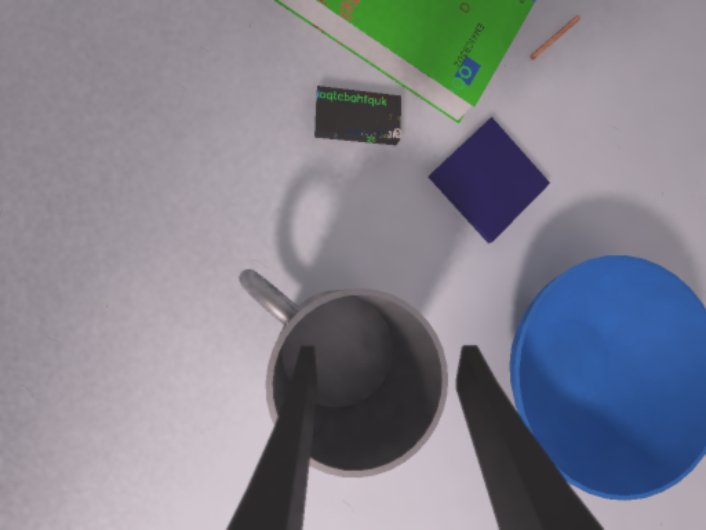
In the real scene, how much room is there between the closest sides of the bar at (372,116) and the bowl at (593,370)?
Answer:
about 143 mm
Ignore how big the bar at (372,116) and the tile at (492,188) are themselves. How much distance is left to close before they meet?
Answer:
about 34 mm
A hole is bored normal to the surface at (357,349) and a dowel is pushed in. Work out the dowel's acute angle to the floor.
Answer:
about 90 degrees
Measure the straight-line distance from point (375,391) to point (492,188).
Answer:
about 176 mm
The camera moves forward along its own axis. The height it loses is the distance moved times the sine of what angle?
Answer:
about 80 degrees
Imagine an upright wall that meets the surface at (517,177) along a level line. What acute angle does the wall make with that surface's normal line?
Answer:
about 0 degrees
